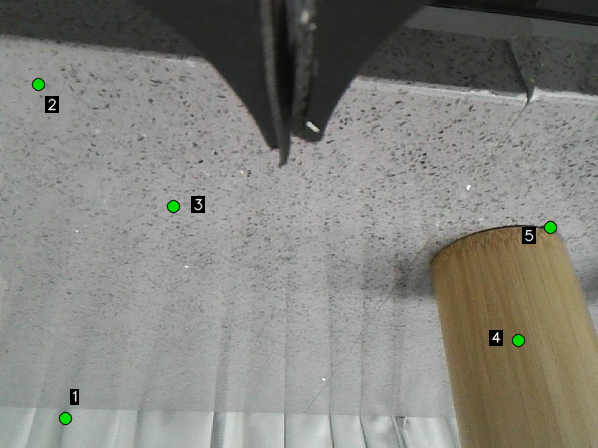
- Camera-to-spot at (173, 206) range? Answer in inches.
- Close to 9.8 inches.
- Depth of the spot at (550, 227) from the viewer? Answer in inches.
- Roughly 10.6 inches.
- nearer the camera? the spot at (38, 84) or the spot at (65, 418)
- The spot at (38, 84).
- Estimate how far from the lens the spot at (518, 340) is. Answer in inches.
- 9.3 inches, roughly.
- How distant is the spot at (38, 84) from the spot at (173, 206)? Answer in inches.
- My estimate is 3.5 inches.
